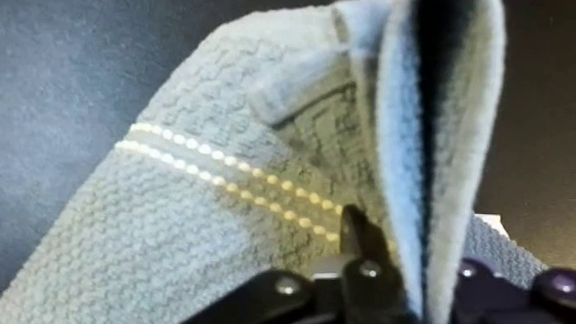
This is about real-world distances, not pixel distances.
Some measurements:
<question>How much distance lies between point [160, 12] and point [73, 128], point to point? Reply in plain English.</question>
<answer>A string stretched from point [160, 12] to point [73, 128] would measure 7cm.</answer>
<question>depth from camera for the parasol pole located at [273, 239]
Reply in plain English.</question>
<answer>I can't answer that: there isn't a parasol pole in the photo.</answer>
<question>Compute the norm of the vector from point [572, 99] to the towel located at [145, 250]. Reply in plain English.</question>
<answer>The real-world distance between point [572, 99] and the towel located at [145, 250] is approximately 31cm.</answer>
<question>Less than 34cm from the camera: is that where point [117, 89] is?</question>
<answer>yes</answer>
